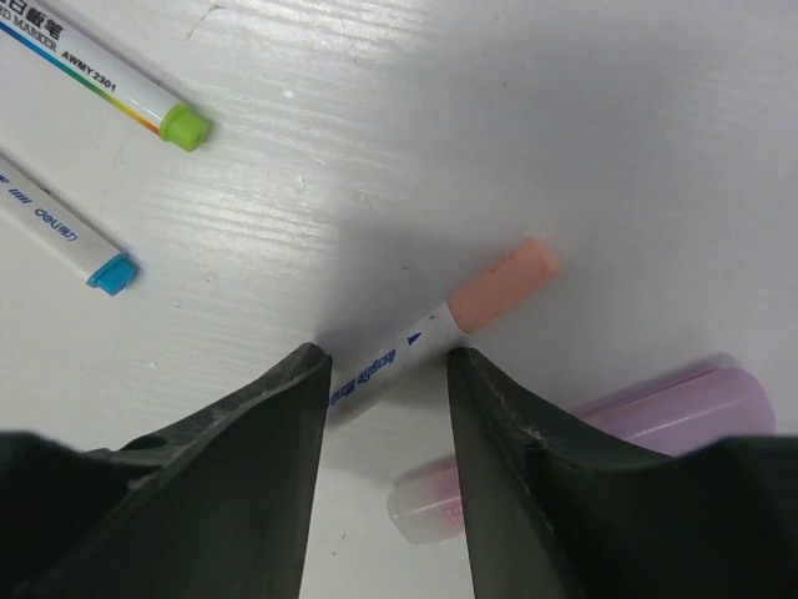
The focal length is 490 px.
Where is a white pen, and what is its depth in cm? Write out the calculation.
Pixel: (104, 267)
Endpoints: (44, 246), (71, 212)
Span in the image = √((71 - 44)² + (246 - 212)²) = 43 px
True span ≈ 1.2 cm
Depth = focal length · true span / span in the image = 490 · 1.2 / 43 = 13.7 cm
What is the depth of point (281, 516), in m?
0.094
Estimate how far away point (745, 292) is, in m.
0.134
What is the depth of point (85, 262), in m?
0.135
